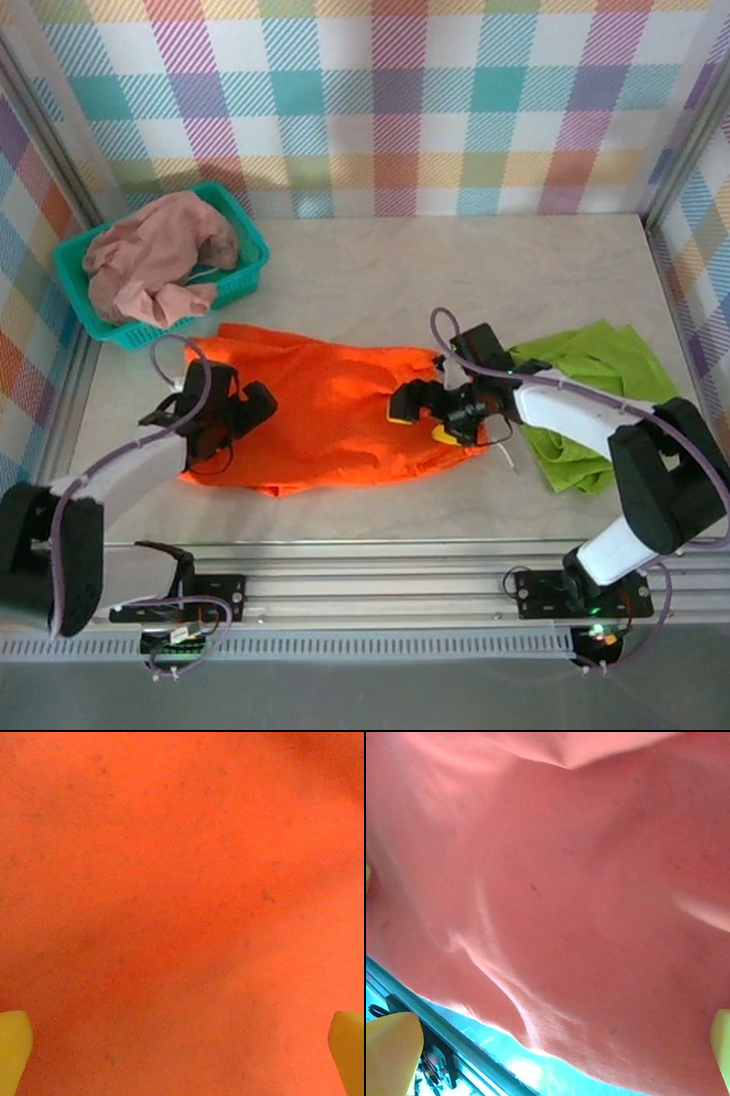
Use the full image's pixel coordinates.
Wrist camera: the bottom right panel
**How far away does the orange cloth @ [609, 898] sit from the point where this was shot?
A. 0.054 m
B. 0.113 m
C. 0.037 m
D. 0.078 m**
B.

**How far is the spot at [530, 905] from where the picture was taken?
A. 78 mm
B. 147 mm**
B.

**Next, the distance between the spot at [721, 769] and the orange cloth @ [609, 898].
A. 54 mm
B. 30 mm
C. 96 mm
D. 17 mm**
A.

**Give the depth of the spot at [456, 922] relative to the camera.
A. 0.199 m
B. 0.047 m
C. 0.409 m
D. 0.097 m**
A.

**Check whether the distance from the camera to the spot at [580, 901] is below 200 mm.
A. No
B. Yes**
B.

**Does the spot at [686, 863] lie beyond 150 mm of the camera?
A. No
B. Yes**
A.

